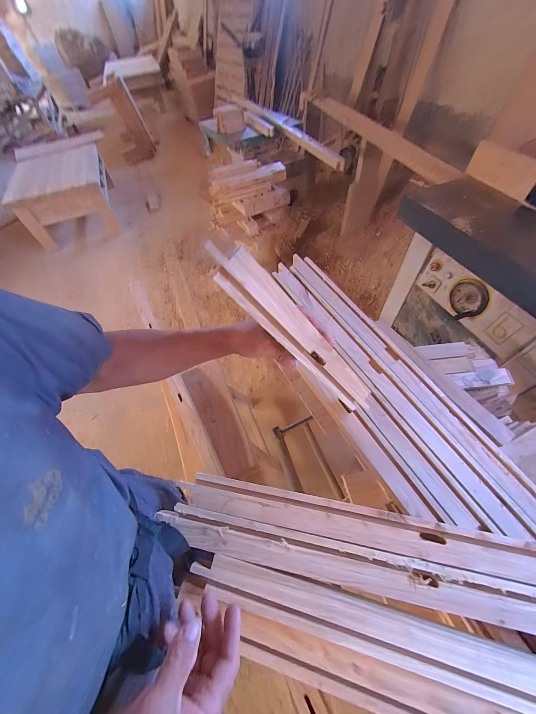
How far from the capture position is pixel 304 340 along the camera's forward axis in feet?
1.20

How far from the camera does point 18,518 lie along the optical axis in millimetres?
189

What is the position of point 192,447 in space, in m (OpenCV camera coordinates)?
(-0.258, 0.309, 0.863)

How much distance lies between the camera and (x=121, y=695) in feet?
0.80

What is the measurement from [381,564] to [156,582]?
1.019 ft

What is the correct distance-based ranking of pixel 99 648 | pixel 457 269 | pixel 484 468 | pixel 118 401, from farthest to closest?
pixel 118 401, pixel 457 269, pixel 484 468, pixel 99 648

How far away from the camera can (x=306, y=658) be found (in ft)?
1.12

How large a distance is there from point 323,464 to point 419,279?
1.08 metres

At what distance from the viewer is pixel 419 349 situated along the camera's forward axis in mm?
634

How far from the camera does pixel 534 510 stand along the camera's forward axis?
41.7 centimetres

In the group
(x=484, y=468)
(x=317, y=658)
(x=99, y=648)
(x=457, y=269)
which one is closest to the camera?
(x=99, y=648)

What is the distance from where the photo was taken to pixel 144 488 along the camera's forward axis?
1.430ft

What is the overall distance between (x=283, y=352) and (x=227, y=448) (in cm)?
64.1

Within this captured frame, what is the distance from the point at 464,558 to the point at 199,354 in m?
0.49

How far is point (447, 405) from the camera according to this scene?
0.50 metres

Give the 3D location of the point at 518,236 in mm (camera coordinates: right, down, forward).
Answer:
(1015, -488, 1029)

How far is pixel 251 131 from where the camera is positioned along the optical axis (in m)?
2.12

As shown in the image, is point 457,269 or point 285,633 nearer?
point 285,633

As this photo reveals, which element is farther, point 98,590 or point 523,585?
point 523,585

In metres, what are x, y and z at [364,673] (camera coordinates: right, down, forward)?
(0.125, 0.412, 0.329)

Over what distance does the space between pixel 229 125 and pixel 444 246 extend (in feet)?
6.94

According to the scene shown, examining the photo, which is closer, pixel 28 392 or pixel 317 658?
pixel 28 392

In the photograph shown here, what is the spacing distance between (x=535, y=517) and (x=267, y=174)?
1947 millimetres
